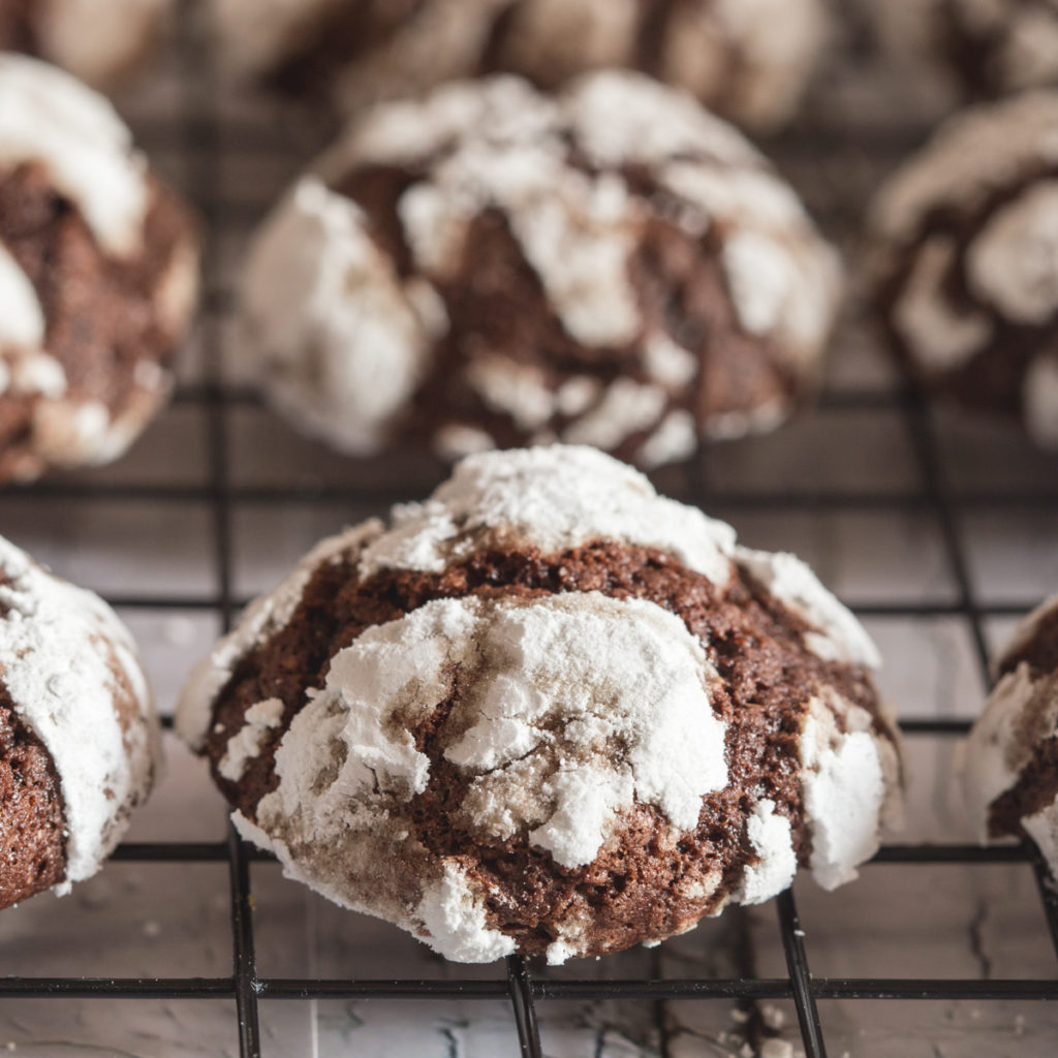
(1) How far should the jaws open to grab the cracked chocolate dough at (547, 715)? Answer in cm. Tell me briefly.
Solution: Looks like 4.7 cm.
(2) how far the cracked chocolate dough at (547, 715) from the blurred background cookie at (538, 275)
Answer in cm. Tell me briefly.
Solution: Best guess: 5.2 cm.
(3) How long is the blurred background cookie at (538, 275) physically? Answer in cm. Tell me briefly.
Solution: close to 5.0 cm
